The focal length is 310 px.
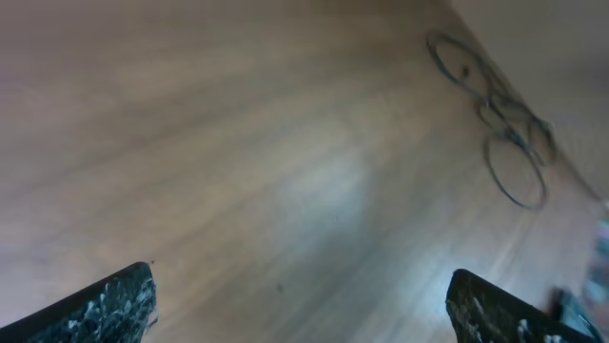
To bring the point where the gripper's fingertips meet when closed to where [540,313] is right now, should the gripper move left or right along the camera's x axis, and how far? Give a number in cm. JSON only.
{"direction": "right", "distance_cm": 5.2}

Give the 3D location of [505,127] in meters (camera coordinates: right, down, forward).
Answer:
(0.440, -0.099, 0.671)

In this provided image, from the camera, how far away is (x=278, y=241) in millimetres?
328

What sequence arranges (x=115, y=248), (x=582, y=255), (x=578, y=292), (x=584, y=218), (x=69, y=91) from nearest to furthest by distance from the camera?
(x=115, y=248), (x=69, y=91), (x=578, y=292), (x=582, y=255), (x=584, y=218)

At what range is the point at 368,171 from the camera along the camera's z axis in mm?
429

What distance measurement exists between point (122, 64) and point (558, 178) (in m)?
0.864

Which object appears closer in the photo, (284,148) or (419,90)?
(284,148)

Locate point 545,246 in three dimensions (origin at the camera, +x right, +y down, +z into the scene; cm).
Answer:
(44.5, 13.7, 56.5)

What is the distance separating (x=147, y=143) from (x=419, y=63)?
52.1 centimetres

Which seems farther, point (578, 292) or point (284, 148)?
point (578, 292)

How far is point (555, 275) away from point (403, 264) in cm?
35.6

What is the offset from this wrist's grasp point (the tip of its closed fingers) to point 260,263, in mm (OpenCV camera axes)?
(-44, 58, 216)

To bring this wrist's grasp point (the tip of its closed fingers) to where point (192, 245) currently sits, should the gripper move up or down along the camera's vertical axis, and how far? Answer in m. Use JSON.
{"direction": "down", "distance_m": 0.034}

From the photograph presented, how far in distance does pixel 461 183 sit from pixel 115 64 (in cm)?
51.8

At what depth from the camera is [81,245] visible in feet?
0.817

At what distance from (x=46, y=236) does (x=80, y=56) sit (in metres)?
0.181

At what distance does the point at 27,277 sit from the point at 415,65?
2.058 ft

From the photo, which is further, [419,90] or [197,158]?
[419,90]

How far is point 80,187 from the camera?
0.264m

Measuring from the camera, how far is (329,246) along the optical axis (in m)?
0.355

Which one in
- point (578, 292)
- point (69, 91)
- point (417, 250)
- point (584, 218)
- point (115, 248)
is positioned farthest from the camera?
point (584, 218)

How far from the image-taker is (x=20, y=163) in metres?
0.251

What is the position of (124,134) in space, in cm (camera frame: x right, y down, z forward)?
(-17.6, -3.6, 29.8)

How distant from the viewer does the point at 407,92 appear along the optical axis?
547mm

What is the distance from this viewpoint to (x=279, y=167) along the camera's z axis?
36.4 centimetres

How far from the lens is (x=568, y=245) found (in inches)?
23.78

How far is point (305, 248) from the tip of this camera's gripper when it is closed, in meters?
0.250
